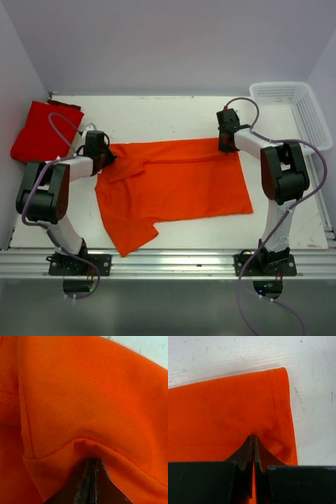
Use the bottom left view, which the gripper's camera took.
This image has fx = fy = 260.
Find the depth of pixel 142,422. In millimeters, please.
The depth is 152 millimeters.
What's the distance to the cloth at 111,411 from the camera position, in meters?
About 0.142 meters from the camera.
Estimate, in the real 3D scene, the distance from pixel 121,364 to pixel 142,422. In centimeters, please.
They're about 3.6 centimeters apart.
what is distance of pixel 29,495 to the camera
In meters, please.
Pixel 29,495 sits about 0.137 meters away.
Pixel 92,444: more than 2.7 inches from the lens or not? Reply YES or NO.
YES
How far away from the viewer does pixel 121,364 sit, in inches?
Its depth is about 5.6 inches.
